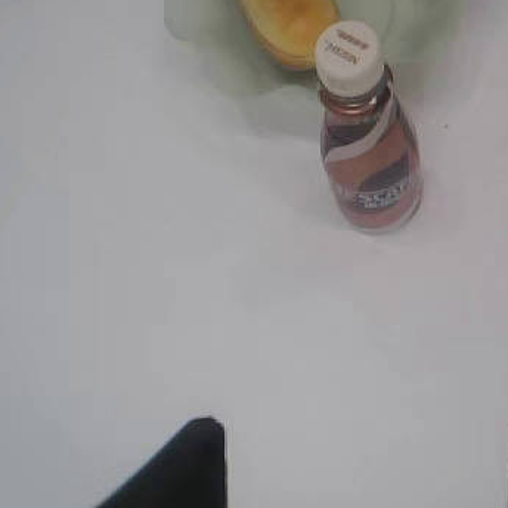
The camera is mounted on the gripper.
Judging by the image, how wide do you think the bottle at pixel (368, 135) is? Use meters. 0.046
